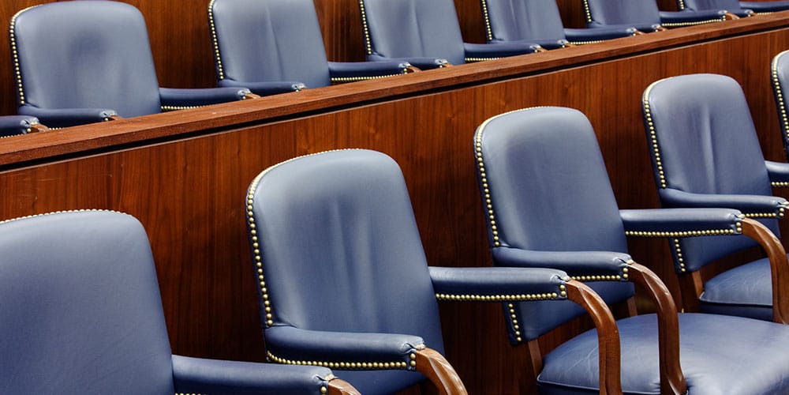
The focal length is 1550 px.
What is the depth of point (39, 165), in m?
3.274
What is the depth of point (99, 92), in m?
5.178
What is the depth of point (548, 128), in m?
4.023
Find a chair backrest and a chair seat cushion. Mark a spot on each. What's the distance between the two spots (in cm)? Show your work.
Chair backrest: at (341, 252), depth ≈ 351.1 cm
Chair seat cushion: at (741, 291), depth ≈ 418.0 cm
Gap in the image plane ≈ 106.6 cm
Depth gap = 418.0 − 351.1 = 66.9 cm
Straight-line distance = √(gap in the image plane² + depth gap²) = √(106.6² + 66.9²) = 125.9 cm
